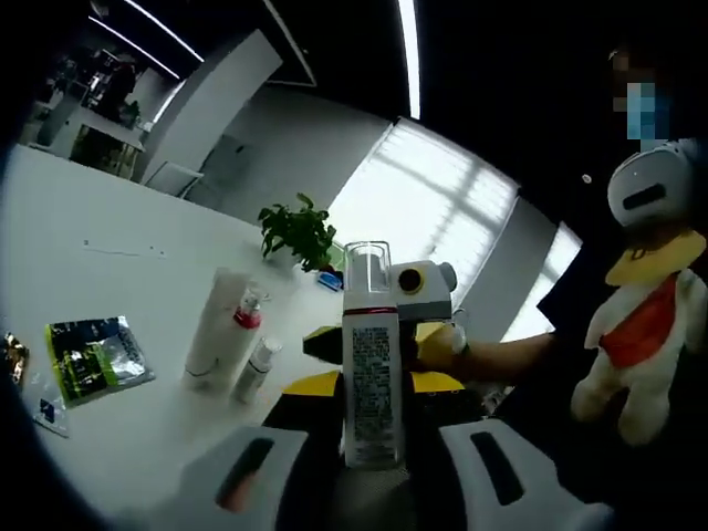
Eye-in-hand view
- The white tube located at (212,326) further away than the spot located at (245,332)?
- no
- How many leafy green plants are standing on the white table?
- One
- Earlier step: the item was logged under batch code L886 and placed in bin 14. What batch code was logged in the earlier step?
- L886
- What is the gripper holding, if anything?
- It is holding a white bottle with a clear cap and small printed text on its side.
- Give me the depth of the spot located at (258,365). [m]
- 0.26 meters
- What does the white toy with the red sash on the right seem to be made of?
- Soft plush fabric
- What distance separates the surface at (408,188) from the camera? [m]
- 2.48 meters
